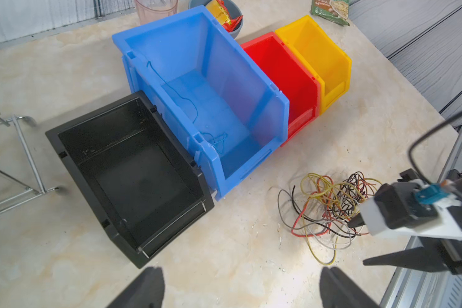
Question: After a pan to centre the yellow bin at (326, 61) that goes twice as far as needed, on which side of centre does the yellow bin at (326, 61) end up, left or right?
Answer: left

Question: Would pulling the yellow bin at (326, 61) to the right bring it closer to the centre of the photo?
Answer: no

